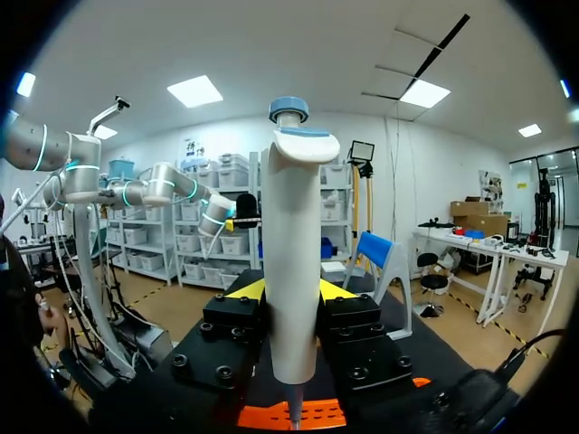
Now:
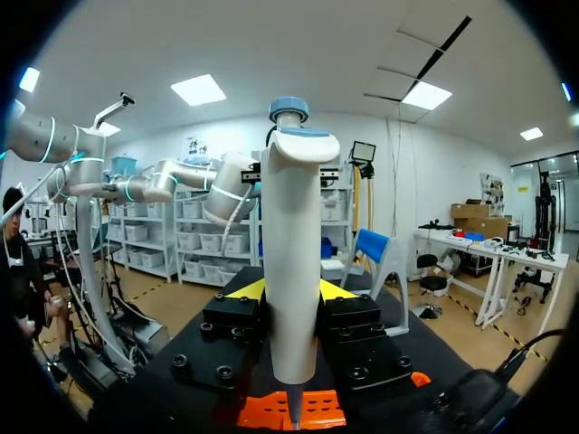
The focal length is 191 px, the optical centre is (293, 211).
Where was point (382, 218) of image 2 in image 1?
[381, 217]
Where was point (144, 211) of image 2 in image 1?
[142, 214]
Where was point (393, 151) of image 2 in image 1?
[391, 150]
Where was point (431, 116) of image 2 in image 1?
[430, 114]
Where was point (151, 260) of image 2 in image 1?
[151, 263]
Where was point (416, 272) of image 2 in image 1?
[416, 270]
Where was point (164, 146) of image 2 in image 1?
[160, 149]
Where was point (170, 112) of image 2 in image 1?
[167, 114]
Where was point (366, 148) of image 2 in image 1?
[365, 147]
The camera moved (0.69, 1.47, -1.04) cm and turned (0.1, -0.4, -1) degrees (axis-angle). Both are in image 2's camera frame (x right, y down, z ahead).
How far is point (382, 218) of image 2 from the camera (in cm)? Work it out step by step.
In image 1: (381, 217)
Lens distortion: too large to triangulate
Estimated depth ≈ 265.9 cm
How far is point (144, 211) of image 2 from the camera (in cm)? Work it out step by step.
In image 1: (142, 214)
Lens distortion: too large to triangulate
Estimated depth ≈ 250.9 cm
